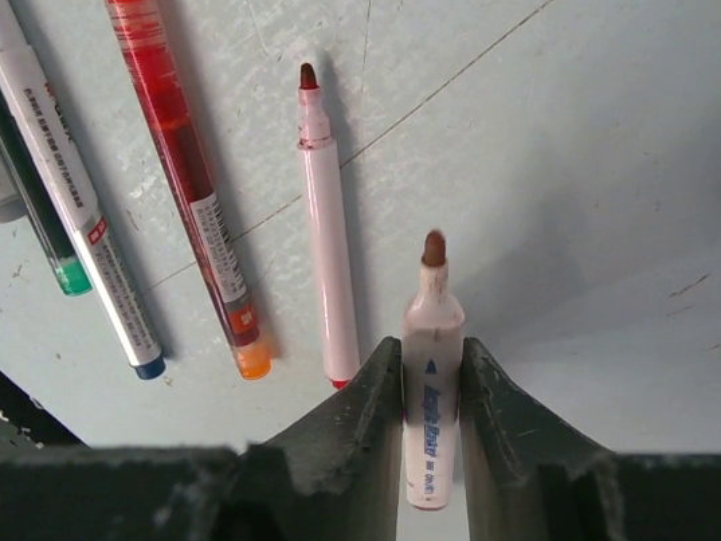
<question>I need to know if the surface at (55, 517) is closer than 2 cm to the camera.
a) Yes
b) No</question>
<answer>b</answer>
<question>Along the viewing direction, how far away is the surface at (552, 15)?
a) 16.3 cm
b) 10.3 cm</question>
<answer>b</answer>
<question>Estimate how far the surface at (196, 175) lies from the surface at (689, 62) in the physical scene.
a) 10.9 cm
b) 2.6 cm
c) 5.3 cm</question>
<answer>a</answer>
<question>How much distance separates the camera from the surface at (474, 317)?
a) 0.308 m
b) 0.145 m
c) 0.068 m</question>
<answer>b</answer>
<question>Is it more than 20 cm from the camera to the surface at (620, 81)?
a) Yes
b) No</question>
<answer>b</answer>
